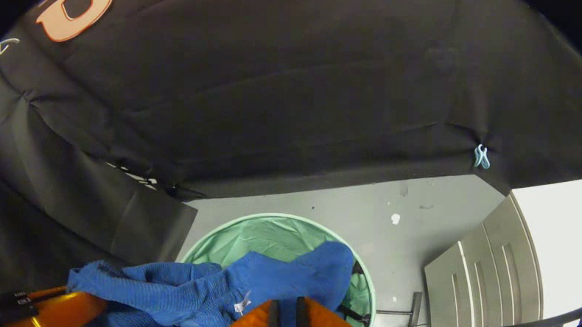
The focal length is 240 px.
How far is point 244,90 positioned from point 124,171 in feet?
1.912

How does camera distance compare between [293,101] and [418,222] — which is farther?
[418,222]

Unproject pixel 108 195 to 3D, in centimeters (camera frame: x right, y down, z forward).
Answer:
(-72.6, 10.7, 72.7)

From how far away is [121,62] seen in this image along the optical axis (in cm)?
47.8

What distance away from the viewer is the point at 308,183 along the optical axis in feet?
3.653

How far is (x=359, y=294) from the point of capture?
0.390 metres

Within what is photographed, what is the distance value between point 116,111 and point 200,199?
764 millimetres

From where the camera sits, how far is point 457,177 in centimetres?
103.1

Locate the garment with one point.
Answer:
(189, 294)

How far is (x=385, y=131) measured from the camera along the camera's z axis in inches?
35.02

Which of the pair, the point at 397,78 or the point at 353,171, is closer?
the point at 397,78

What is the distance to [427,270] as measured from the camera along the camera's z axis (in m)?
0.683

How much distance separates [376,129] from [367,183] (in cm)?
35.7

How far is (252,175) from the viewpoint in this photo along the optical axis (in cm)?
100.2

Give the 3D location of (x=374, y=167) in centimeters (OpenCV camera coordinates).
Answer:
(39.3, 1.1, 106.2)

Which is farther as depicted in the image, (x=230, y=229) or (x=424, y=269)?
(x=424, y=269)

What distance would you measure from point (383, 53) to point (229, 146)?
642 millimetres

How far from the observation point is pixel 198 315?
125 millimetres
